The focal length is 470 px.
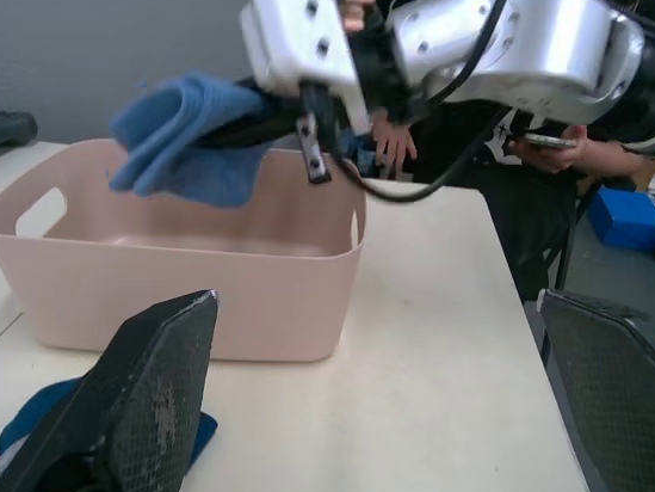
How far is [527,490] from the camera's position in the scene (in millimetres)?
258

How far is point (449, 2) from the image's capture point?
0.244 metres

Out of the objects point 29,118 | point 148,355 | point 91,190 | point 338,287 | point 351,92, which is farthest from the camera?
point 29,118

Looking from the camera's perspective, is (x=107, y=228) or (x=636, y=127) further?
(x=107, y=228)

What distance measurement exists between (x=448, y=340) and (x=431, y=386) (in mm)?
51

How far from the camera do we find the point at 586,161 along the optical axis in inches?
35.12

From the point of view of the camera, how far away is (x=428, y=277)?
43.1 centimetres

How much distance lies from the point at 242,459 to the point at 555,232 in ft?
2.762

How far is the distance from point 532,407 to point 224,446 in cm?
20.1

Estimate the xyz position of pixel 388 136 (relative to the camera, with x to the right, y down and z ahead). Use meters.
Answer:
(0.110, -0.197, 0.852)

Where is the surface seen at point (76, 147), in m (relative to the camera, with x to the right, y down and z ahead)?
(-0.202, -0.079, 0.383)

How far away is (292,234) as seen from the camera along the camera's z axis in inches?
17.20

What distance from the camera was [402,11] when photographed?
25.1cm

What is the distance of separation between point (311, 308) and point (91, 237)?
23.1 cm

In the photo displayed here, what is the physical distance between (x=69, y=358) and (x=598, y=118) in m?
0.377

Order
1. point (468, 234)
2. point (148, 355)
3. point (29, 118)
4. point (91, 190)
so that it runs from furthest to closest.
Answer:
1. point (29, 118)
2. point (468, 234)
3. point (91, 190)
4. point (148, 355)

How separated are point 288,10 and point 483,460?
26.5cm

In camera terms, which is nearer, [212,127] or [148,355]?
[148,355]

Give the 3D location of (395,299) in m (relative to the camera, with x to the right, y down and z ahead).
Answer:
(0.058, 0.046, 0.402)

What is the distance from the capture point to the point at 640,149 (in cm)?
28.2

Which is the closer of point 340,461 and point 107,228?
point 340,461

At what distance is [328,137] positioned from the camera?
0.230 m

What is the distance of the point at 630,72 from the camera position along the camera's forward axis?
245 millimetres
